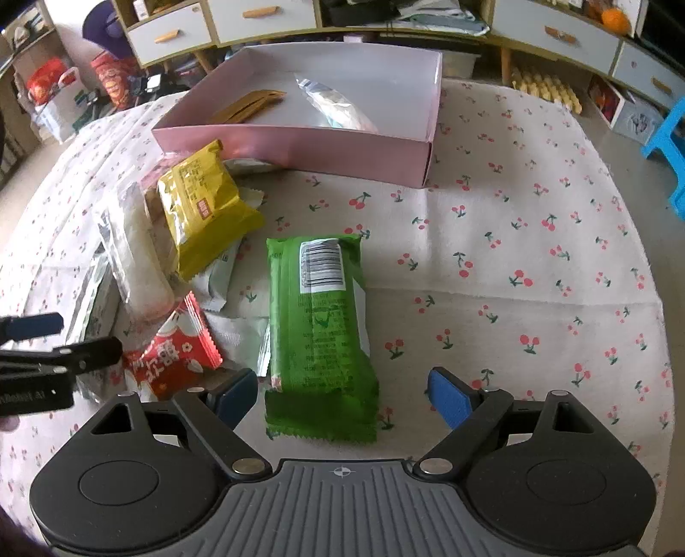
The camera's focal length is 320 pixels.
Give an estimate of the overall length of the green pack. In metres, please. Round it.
0.10
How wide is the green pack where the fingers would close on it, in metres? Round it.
0.04
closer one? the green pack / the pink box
green pack
